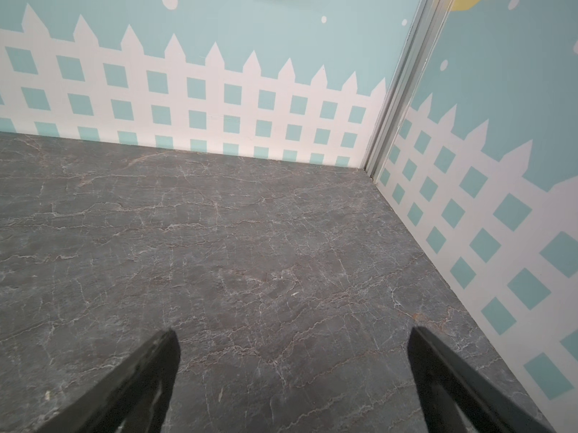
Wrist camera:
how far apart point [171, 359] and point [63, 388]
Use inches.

around 5.4 inches

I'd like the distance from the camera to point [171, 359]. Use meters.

around 0.092 meters

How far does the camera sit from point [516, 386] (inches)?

around 8.5 inches

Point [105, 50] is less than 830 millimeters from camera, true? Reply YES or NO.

YES

